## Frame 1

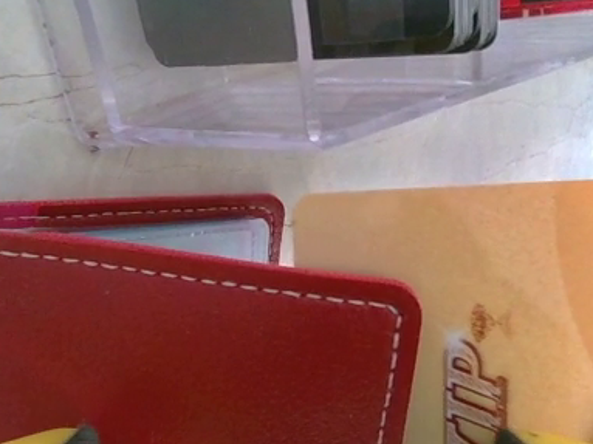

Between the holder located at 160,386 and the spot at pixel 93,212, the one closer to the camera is the holder located at 160,386.
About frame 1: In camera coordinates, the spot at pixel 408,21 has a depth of eighty-eight millimetres.
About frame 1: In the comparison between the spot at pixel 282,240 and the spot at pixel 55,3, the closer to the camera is the spot at pixel 55,3.
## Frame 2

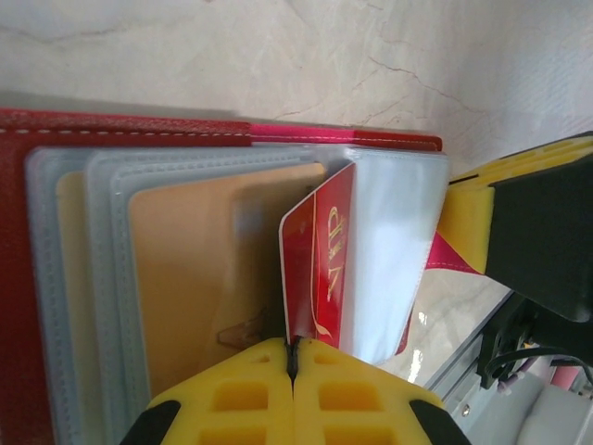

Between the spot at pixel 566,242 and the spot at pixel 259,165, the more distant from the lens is the spot at pixel 566,242.
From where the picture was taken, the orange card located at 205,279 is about eighty-nine millimetres away.
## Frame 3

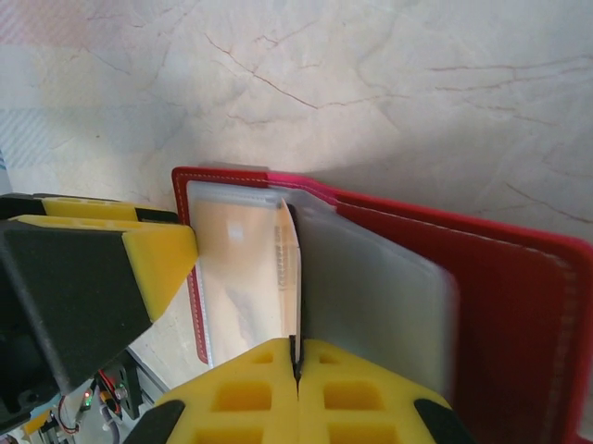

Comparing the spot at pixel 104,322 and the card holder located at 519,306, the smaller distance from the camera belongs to the card holder located at 519,306.
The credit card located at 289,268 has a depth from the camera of one hundred thirty-two millimetres.
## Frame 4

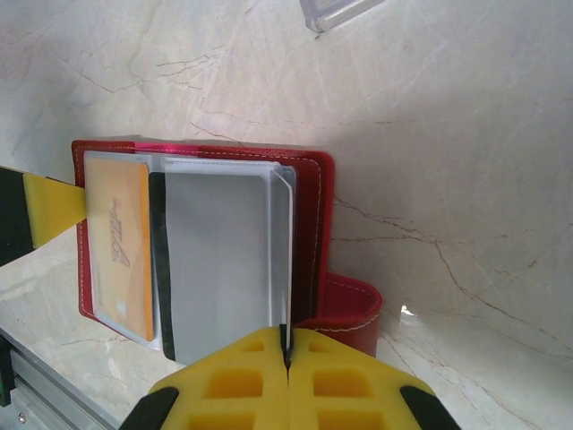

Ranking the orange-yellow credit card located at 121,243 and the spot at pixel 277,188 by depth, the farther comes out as the orange-yellow credit card located at 121,243.
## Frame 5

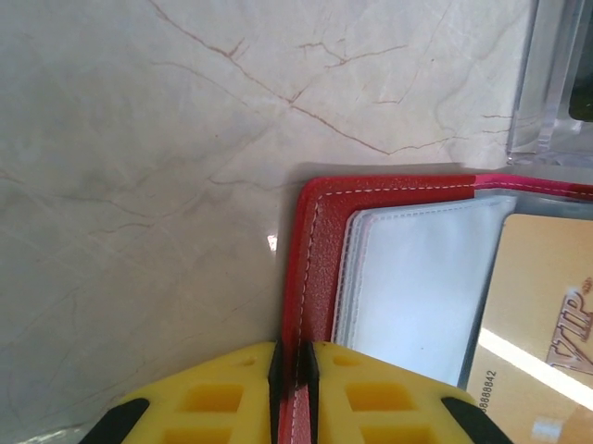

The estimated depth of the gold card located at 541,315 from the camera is one hundred fifteen millimetres.
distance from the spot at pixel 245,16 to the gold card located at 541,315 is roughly one hundred twenty-one millimetres
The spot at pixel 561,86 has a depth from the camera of one hundred sixteen millimetres.
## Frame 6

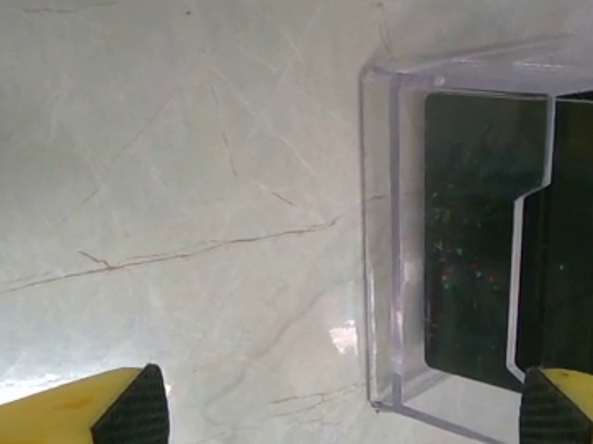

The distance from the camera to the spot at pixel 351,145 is one hundred sixty-nine millimetres.
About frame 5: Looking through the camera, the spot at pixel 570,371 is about one hundred seventeen millimetres away.
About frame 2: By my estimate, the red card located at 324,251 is one hundred four millimetres from the camera.
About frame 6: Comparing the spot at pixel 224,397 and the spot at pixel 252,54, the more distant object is the spot at pixel 224,397.
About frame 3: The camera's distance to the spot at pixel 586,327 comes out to seventy-five millimetres.
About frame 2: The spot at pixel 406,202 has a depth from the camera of one hundred thirty-three millimetres.
